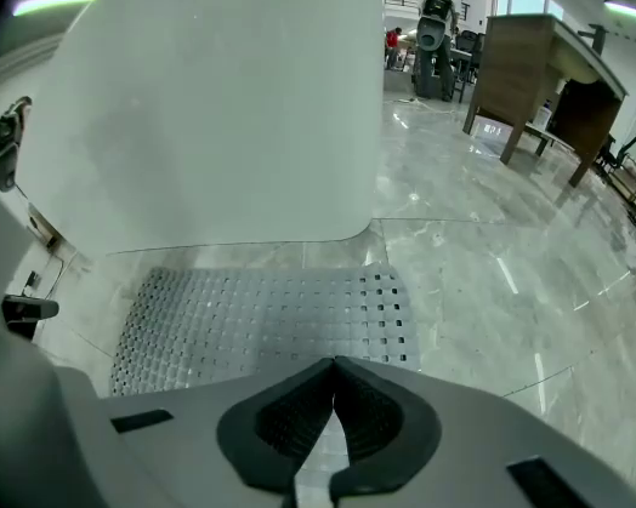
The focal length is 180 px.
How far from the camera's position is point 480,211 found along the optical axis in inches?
15.68

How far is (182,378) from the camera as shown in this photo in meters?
0.249

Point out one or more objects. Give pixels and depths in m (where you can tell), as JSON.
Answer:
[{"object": "bath mat", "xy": [254, 313], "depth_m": 0.314}, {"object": "wooden desk", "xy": [534, 69]}]

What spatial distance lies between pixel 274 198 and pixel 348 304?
23.3cm

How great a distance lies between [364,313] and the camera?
28.4cm

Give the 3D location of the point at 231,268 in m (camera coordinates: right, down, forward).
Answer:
(-0.192, 0.030, 0.387)

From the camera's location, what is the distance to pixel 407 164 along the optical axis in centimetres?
57.5

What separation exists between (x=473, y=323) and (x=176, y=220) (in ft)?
2.159

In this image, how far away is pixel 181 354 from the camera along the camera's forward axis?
0.278 m

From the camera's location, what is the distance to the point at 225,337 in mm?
291

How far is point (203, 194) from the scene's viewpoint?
0.330 m

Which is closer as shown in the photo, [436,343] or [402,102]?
[436,343]

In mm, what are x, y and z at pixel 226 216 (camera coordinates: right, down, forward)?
(-196, -81, 372)

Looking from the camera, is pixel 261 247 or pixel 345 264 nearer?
pixel 345 264

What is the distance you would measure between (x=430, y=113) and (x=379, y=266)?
5.353ft

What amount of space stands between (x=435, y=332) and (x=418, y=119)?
1.371 metres

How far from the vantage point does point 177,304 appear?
0.347m

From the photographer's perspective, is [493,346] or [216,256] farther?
[216,256]
